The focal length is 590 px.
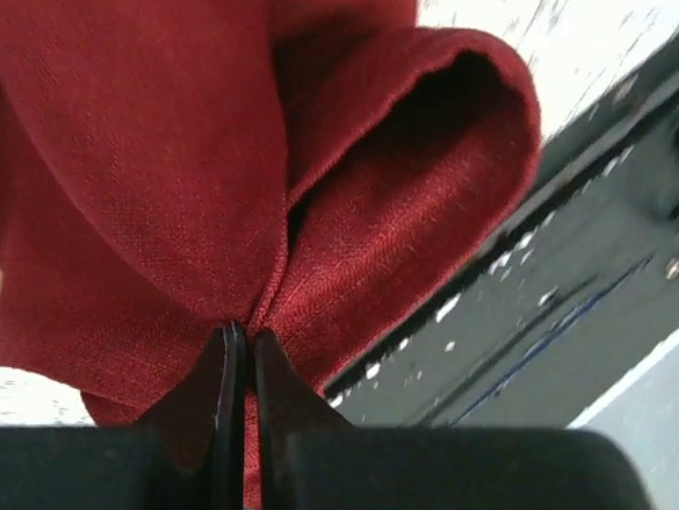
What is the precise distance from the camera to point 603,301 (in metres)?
0.339

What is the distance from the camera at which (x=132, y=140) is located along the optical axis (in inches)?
5.61

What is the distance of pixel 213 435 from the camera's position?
7.7 centimetres

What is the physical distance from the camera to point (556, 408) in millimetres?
349

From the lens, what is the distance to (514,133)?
144 millimetres

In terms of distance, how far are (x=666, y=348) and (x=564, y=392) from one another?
0.235 ft

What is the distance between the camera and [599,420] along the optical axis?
14.47 inches

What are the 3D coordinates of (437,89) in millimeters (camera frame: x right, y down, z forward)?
(25, -44, 159)

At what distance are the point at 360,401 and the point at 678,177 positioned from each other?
0.206 metres

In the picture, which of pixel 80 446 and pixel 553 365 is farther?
pixel 553 365

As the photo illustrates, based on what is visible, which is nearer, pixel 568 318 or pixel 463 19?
pixel 463 19

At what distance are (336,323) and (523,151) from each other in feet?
0.203

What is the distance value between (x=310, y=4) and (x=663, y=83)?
0.200 metres

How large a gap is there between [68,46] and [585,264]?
278 mm

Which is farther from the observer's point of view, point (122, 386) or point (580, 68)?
point (580, 68)

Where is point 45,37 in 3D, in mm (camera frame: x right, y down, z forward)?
(-74, -55, 138)

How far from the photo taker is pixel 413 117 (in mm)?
160

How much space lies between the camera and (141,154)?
0.467 ft

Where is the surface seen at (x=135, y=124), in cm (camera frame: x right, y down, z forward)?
(-5.2, -3.3, 14.4)

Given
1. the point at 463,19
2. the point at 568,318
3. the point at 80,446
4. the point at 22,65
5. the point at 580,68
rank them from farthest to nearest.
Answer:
the point at 568,318 → the point at 580,68 → the point at 463,19 → the point at 22,65 → the point at 80,446

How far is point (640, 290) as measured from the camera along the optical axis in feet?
1.140

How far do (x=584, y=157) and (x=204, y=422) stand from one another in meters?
0.278

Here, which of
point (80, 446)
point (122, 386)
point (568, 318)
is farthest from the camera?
point (568, 318)
